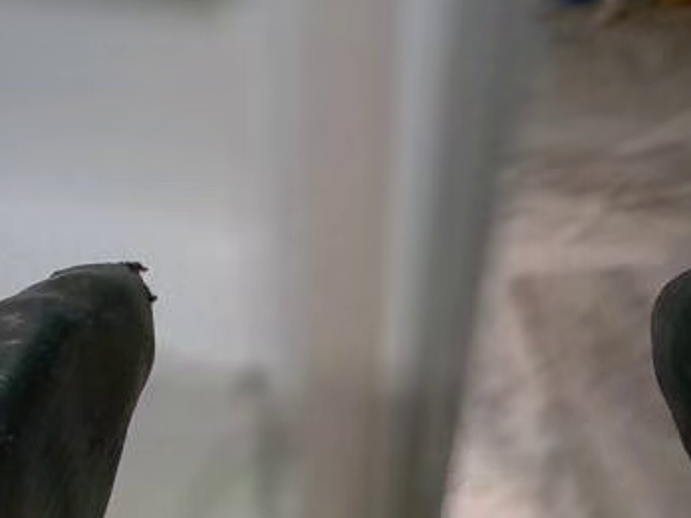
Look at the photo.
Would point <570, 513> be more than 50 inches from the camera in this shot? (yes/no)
No.
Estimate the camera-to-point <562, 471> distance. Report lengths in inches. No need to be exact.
40 inches.
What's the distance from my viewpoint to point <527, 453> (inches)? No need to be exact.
40 inches.
